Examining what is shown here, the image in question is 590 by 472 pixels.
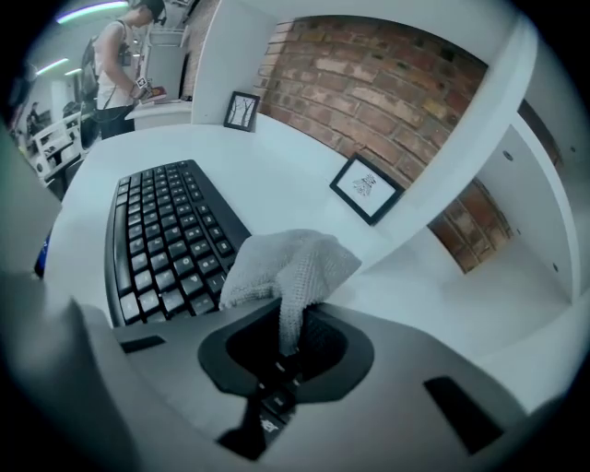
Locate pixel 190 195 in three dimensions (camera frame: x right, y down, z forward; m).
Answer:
(-0.133, -0.046, 0.153)

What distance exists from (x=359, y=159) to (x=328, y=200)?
0.437ft

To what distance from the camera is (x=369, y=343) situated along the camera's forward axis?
4.6 cm

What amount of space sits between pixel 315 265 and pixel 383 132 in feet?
1.400

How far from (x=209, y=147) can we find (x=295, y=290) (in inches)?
15.62

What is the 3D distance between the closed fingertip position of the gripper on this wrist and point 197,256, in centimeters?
8.7

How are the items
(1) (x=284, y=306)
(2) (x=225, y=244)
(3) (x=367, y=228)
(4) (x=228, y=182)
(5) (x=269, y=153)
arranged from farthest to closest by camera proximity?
(5) (x=269, y=153)
(3) (x=367, y=228)
(4) (x=228, y=182)
(2) (x=225, y=244)
(1) (x=284, y=306)

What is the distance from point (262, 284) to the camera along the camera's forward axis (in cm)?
11.1

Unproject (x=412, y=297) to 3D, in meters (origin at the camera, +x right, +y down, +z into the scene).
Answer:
(0.214, 0.119, 0.193)

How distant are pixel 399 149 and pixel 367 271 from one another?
0.345m

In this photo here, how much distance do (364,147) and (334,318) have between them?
0.449 m

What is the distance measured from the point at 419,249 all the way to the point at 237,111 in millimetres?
774

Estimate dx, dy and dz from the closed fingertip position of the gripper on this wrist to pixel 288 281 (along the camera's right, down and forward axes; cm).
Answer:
(0.3, -1.6, -0.8)

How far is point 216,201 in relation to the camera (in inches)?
6.36

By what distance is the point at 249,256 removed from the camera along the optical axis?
122 millimetres

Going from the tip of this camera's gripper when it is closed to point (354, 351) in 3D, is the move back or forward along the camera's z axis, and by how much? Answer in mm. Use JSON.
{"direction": "back", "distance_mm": 64}

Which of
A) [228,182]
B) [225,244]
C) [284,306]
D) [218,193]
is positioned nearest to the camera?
[284,306]

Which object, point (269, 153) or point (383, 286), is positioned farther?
point (269, 153)

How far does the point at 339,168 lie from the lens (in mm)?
352

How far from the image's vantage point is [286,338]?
0.279 feet

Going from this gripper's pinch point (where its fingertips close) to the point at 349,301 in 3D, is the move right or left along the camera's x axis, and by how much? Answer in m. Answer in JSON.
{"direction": "right", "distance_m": 0.075}

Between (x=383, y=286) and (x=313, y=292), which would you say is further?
(x=383, y=286)

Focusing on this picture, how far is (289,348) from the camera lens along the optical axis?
8.5 centimetres

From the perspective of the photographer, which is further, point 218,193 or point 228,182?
point 228,182

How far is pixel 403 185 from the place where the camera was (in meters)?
0.322

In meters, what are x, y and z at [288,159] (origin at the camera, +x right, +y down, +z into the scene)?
(-0.017, -0.216, 0.395)

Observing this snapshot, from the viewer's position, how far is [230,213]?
0.517 ft
